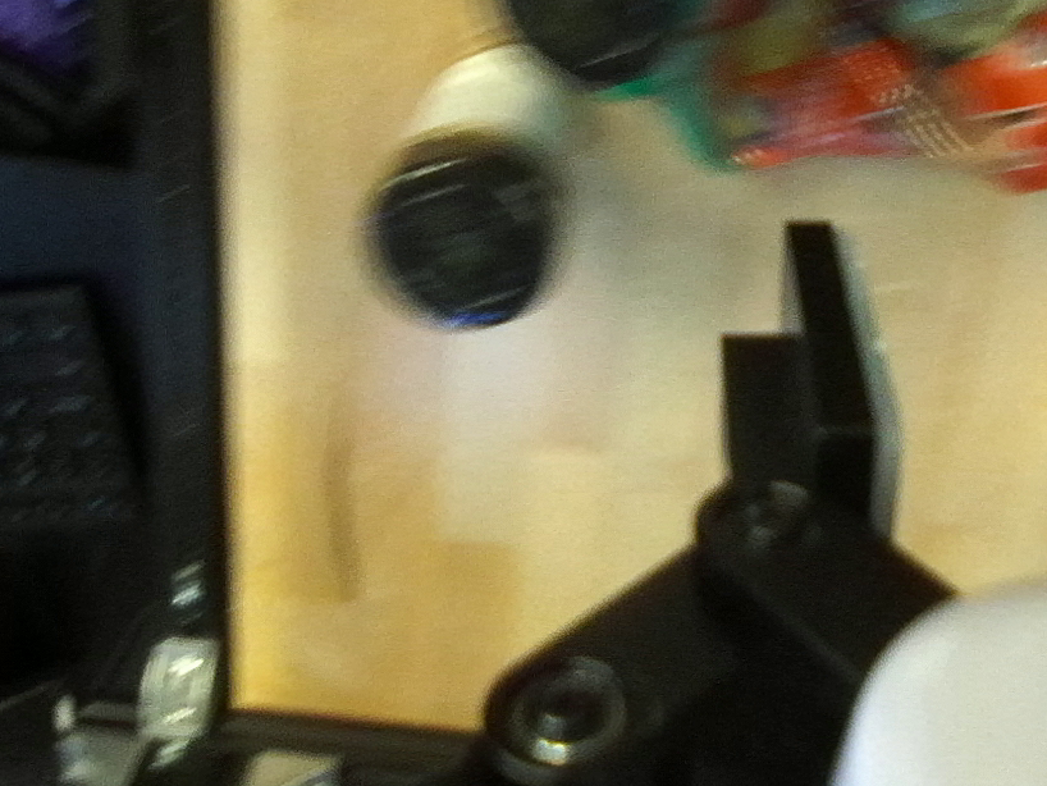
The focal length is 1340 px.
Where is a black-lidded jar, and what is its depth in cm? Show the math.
Location: (470, 193)
Endpoints: (396, 166), (560, 203)
Span in pixels = sqrt((560 - 396)**2 + (203 - 166)**2) = 168 px
Actual span ~ 3.8 cm
Depth = focal length * actual span / span in pixels = 1340 * 3.8 / 168 = 30.3 cm
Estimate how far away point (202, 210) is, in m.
0.42
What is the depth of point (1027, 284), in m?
0.43
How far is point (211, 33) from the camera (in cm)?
39.7
